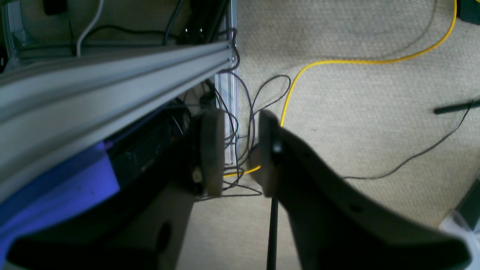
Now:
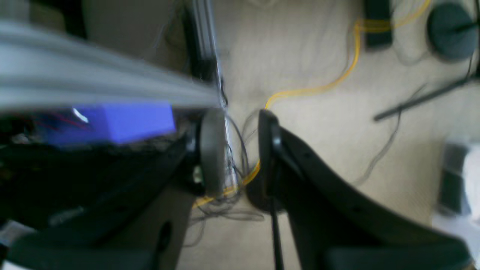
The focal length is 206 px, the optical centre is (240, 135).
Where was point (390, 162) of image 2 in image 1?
[428, 164]
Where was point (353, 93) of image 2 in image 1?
[418, 73]
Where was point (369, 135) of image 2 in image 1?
[416, 129]
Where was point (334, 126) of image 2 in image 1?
[375, 112]
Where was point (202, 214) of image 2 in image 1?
hidden
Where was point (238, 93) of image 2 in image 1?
[257, 47]
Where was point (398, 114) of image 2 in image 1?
[465, 111]
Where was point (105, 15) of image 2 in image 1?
out of view
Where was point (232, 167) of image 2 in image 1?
[238, 138]
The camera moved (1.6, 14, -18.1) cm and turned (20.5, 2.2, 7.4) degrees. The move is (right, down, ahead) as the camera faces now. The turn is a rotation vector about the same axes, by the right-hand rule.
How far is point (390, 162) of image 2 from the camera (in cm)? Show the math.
In image 1: (428, 164)
Lens distortion: small
Without the rotation = (428, 164) rotated by (-20.5, -2.2, -7.4) degrees = (439, 217)
Parallax in y = 217 − 162 = 55 px
Pixels from centre = 217 − 135 = 82 px
Depth = (focal length × move down − pixels from centre × move ahead) / parallax = (206 × 14 − 82 × (-18.1)) / 55 = (2884 − (-1484.2)) / 55 = 4368.2 / 55 = 79.4 cm
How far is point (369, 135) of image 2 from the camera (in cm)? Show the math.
In image 1: (416, 129)
Lens distortion: small
Without the rotation = (416, 129) rotated by (-20.5, -2.2, -7.4) degrees = (411, 181)
Parallax in y = 181 − 135 = 46 px
Pixels from centre = 181 − 135 = 46 px
Depth = (focal length × move down − pixels from centre × move ahead) / parallax = (206 × 14 − 46 × (-18.1)) / 46 = (2884 − (-832.6)) / 46 = 3716.6 / 46 = 80.8 cm
